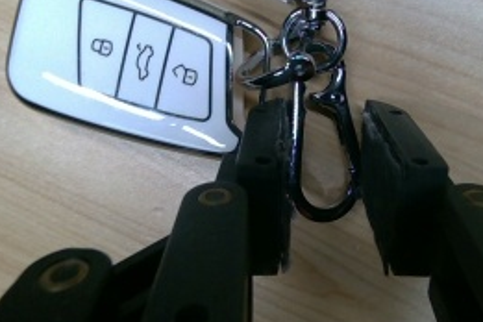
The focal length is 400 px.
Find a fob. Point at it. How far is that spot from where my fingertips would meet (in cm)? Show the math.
Where the fingertips would meet: pixel (323, 143), depth ≈ 11.2 cm
Fob: pixel (121, 49), depth ≈ 10.4 cm
Forward = object depth - fingertip depth = 10.4 - 11.2 = -0.8 cm
Right of the fingertips ≈ -5.3 cm
Down from the fingertips ≈ -2.5 cm
Distance = sqrt(forward^2 + right^2 + down^2) = sqrt((-0.8)^2 + (-5.3)^2 + (-2.5)^2) = 5.9 cm
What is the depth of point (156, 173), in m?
0.117
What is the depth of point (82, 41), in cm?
10.5
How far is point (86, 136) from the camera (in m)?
0.117
